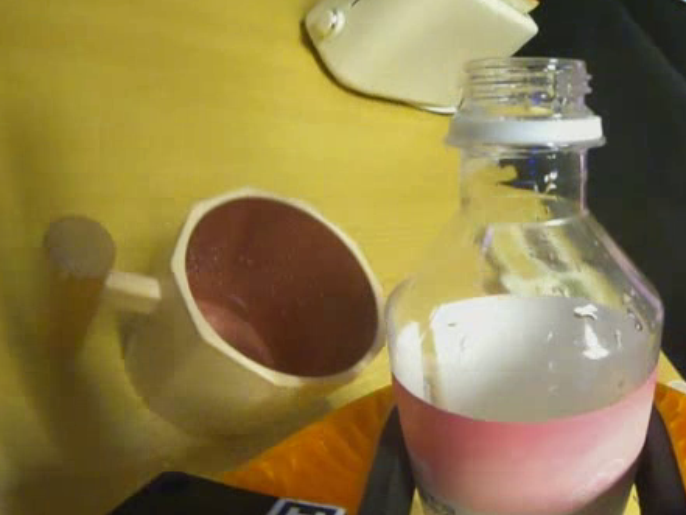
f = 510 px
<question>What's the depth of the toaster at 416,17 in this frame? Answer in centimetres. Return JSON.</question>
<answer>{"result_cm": 39.0}</answer>
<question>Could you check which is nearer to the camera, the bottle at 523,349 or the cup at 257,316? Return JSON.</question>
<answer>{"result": "bottle"}</answer>
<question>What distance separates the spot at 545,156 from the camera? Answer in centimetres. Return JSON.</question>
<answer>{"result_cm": 8.5}</answer>
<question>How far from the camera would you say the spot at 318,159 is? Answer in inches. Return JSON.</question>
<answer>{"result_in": 14.8}</answer>
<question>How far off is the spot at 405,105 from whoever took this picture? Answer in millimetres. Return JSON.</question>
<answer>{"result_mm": 512}</answer>
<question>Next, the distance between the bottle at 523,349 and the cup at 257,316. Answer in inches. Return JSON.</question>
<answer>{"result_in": 5.6}</answer>
